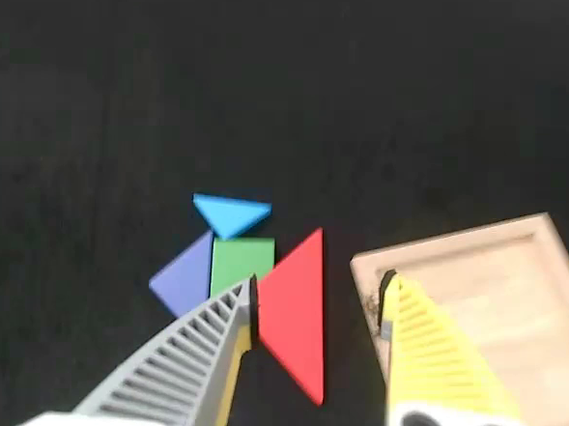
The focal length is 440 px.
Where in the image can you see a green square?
(240, 262)

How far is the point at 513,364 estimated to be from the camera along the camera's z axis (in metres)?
0.237

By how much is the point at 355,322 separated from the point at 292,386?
4.9 cm

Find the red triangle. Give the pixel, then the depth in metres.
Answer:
(293,315), 0.238 metres

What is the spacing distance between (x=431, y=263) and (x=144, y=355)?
202 millimetres

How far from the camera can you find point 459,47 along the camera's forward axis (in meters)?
0.319

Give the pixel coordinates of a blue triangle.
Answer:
[233, 214]

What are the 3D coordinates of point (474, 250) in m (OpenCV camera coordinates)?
(0.111, 0.022, 0.260)

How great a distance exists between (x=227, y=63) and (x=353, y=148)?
0.356 ft

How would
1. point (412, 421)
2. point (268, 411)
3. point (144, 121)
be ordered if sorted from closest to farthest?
point (412, 421), point (268, 411), point (144, 121)

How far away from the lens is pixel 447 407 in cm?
8.0

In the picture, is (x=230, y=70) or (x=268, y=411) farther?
(x=230, y=70)

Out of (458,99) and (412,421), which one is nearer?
(412,421)

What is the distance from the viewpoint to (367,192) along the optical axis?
274mm

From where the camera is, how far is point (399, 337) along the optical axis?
0.103 m

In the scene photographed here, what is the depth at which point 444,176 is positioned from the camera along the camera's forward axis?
0.916 feet

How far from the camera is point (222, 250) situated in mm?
248

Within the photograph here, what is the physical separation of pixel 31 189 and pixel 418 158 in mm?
243

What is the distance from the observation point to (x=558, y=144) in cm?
29.0

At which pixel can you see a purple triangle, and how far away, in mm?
(183, 282), 241 mm

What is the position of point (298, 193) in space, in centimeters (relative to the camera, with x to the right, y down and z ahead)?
(0.8, -1.2, 27.2)
